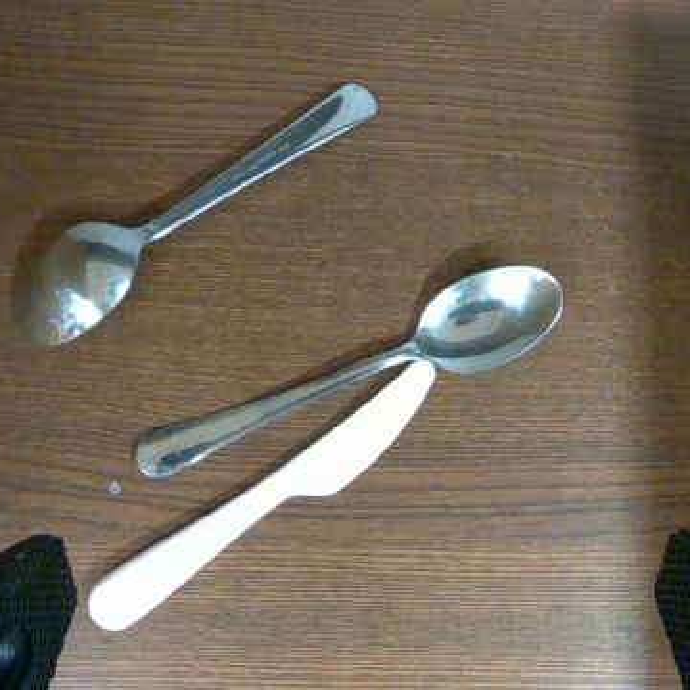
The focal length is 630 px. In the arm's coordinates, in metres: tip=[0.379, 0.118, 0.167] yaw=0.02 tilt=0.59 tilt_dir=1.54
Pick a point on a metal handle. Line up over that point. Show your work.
Metal handle: pixel (344, 112)
Going straight down, the gripper lands at: (353, 480)
Offset right in the image ≈ -0.007 m
Offset up in the image ≈ 0.167 m
Image right, in the arm's axes = (cos(yaw), sin(yaw)) = (cos(0.02), sin(0.02)) = (1.000, 0.020)
Image up, in the arm's axes = (-sin(yaw), cos(yaw)) = (-0.020, 1.000)
Move = offset right × image right + offset up × image up = -0.007 × (1.000, 0.020) + 0.167 × (-0.020, 1.000) = (-0.010, 0.167) m
New position = tip + move = (0.379, 0.118) + (-0.010, 0.167) = (0.369, 0.285) m
Length of the move = √((-0.010)² + 0.167²) = 0.167 m
Already lined up (within 0.02 m)? 0.167 ≥ 0.02, so no
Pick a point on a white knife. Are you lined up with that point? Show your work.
White knife: pixel (144, 581)
Going straight down, the gripper lands at: (353, 480)
Offset right in the image ≈ -0.087 m
Offset up in the image ≈ -0.042 m
Image right, in the arm's axes = (cos(yaw), sin(yaw)) = (cos(0.02), sin(0.02)) = (1.000, 0.020)
Image up, in the arm's axes = (-sin(yaw), cos(yaw)) = (-0.020, 1.000)
Move = offset right × image right + offset up × image up = -0.087 × (1.000, 0.020) + (-0.042) × (-0.020, 1.000) = (-0.086, -0.044) m
New position = tip + move = (0.379, 0.118) + (-0.086, -0.044) = (0.293, 0.074) m
Length of the move = √((-0.086)² + (-0.044)²) = 0.097 m
Lined up (within 0.02 m)? 0.097 ≥ 0.02, so no
